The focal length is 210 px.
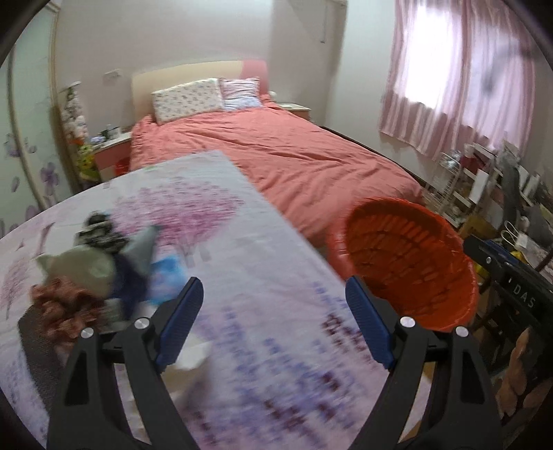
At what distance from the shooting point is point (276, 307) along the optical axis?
0.626ft

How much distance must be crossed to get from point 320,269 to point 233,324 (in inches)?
4.33

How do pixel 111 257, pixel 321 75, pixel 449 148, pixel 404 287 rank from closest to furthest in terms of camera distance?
pixel 111 257, pixel 404 287, pixel 449 148, pixel 321 75

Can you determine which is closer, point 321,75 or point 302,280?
point 302,280

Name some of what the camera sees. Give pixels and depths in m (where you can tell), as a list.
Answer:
- white crumpled tissue (190, 360)
- bin (408, 263): 0.401 m
- floral tablecloth (277, 346): 0.162 m

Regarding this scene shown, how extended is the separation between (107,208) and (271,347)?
34.1cm

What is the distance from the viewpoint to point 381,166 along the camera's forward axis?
3.457 feet

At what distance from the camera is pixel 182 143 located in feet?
3.86

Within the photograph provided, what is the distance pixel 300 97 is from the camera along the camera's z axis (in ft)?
8.14

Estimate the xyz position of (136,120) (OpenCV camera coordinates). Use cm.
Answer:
(-134.5, -102.1, 154.4)

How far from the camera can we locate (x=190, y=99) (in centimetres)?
160.3

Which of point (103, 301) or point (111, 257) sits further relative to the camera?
point (111, 257)

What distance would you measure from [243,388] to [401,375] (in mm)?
137

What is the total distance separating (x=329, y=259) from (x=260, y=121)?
1.59 m

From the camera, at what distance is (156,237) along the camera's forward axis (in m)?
0.19

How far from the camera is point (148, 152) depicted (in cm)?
107.3

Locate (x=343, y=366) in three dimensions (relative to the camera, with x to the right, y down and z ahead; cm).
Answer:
(5.8, 12.0, 14.8)

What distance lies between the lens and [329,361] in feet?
0.50
